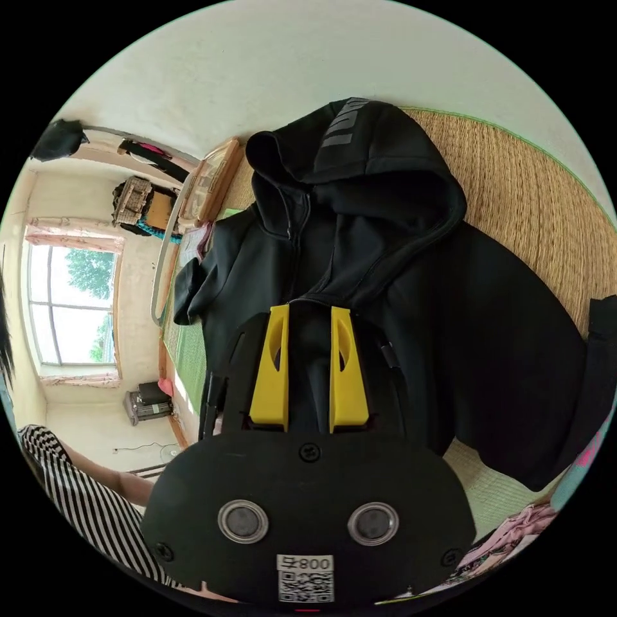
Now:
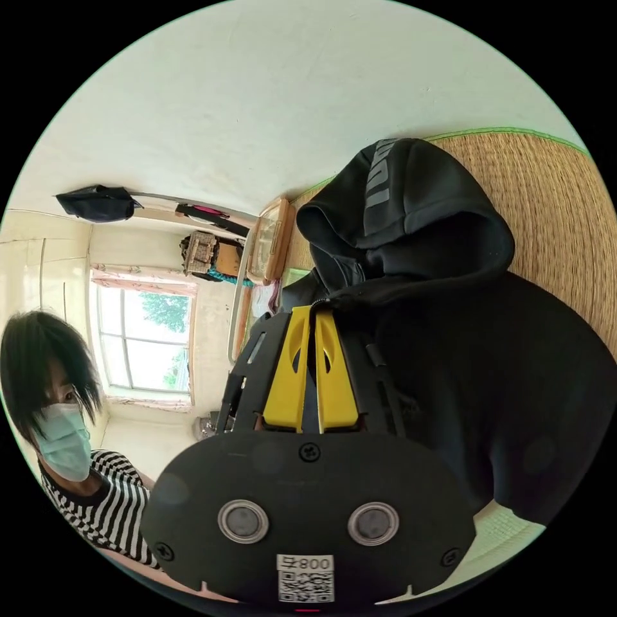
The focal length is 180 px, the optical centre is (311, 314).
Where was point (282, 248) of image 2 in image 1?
[221, 189]
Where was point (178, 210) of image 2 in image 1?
[122, 147]
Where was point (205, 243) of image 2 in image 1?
[140, 190]
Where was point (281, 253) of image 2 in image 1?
[219, 194]
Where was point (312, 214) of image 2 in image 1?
[264, 145]
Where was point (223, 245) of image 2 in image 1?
[157, 194]
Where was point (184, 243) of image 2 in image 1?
[118, 190]
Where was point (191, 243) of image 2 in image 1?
[125, 189]
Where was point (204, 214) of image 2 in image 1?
[147, 153]
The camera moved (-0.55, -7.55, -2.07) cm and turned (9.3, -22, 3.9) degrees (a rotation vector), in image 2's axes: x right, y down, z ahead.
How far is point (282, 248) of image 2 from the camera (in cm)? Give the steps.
Match in image 1: (221, 189)
Lens distortion: too large to triangulate
Depth by eye ≈ 66.5 cm
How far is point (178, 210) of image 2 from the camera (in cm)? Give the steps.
Match in image 1: (122, 147)
Lens distortion: too large to triangulate
Depth by eye ≈ 88.3 cm
